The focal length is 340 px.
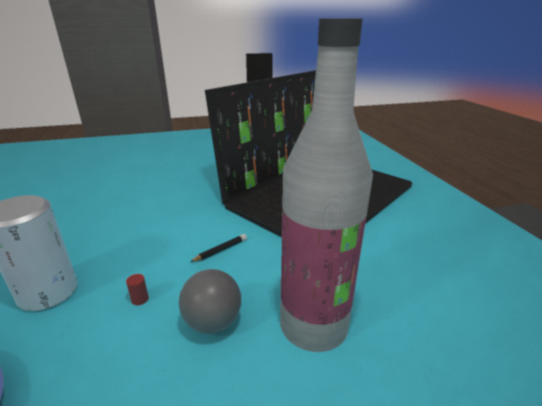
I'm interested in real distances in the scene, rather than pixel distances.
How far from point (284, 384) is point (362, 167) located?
21.2 centimetres

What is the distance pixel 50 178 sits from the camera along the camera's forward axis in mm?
718

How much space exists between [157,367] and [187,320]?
52mm

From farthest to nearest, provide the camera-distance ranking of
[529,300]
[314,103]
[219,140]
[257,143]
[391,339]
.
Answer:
[257,143] → [219,140] → [529,300] → [391,339] → [314,103]

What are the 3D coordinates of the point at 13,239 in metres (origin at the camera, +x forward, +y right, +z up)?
(0.348, -0.263, -0.038)

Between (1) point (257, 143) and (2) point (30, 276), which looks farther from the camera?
(1) point (257, 143)

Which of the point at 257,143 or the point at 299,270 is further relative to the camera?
the point at 257,143

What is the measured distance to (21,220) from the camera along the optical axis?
34.7 cm

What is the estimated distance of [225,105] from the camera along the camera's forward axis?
0.551 metres

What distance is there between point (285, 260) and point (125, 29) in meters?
1.078

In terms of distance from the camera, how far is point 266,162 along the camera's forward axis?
654 millimetres

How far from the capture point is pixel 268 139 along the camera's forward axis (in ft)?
2.112

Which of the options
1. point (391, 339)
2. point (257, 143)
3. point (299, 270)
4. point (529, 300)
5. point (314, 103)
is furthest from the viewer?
point (257, 143)

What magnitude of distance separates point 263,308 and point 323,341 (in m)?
0.087

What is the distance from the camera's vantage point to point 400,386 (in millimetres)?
318

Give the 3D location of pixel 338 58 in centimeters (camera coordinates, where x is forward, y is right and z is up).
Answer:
(23.7, 4.7, 10.0)

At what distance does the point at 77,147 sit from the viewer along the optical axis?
2.911ft

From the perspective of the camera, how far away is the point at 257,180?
0.646 m

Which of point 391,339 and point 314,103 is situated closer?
point 314,103

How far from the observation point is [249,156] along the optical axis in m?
0.616

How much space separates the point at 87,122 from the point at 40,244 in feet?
3.129

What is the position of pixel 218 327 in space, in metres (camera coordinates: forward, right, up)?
(0.345, -0.053, -0.126)

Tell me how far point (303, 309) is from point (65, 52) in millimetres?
1154
